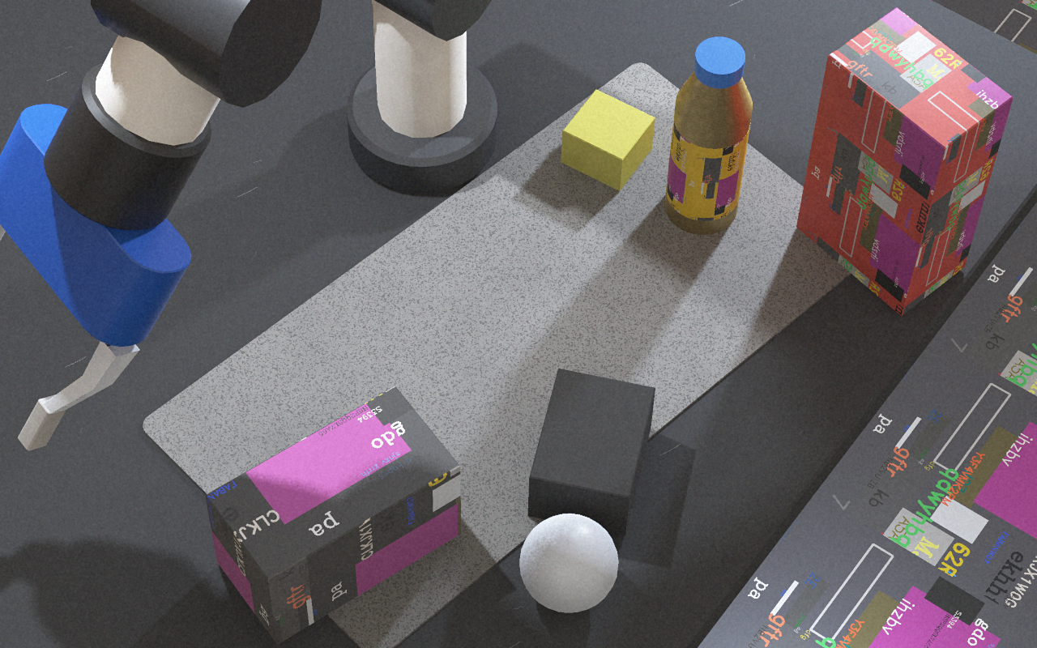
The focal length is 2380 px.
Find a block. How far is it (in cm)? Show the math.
Position in the image: (608, 139)
Edge pixels: (570, 121), (644, 158)
Span in pixels = √((644 − 570)² + (158 − 121)²) = 83 px
Real span ≈ 5.5 cm
Distance from the camera = focal length × real span ÷ span in pixels = 2380 × 5.5 ÷ 83 = 157.7 cm
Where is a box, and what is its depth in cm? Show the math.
Position in the image: (901, 159)
Edge pixels: (813, 137), (986, 186)
Span in pixels = √((986 − 813)² + (186 − 137)²) = 180 px
Real span ≈ 10.9 cm
Distance from the camera = focal length × real span ÷ span in pixels = 2380 × 10.9 ÷ 180 = 144.1 cm
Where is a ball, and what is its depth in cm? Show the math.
Position in the image: (569, 563)
Edge pixels: (568, 513), (568, 612)
Span in pixels = 612 − 513 = 99 px
Real span ≈ 5.6 cm
Distance from the camera = focal length × real span ÷ span in pixels = 2380 × 5.6 ÷ 99 = 134.6 cm
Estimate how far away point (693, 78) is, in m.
1.444
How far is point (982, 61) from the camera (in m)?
1.628
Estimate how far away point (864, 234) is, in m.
1.482
